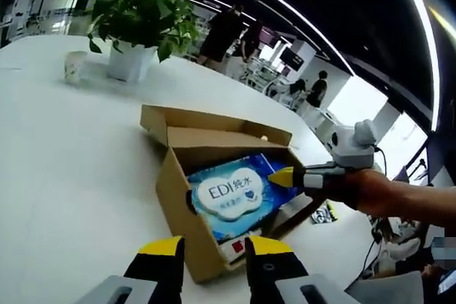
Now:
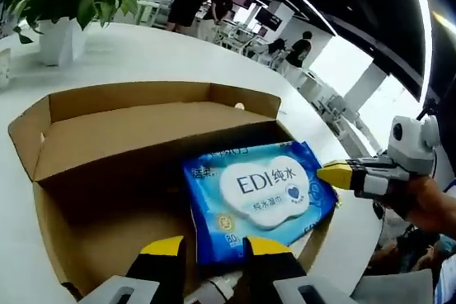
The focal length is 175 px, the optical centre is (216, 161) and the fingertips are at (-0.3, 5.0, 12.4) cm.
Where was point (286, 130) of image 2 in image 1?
[294, 155]
